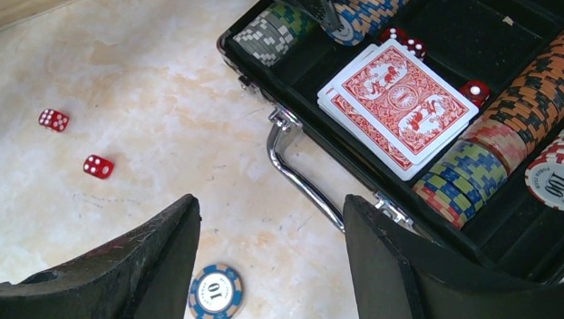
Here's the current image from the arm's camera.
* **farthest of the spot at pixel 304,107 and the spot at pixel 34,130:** spot at pixel 34,130
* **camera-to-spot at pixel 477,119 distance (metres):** 0.273
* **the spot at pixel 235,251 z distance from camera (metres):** 0.306
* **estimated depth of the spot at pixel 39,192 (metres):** 0.361
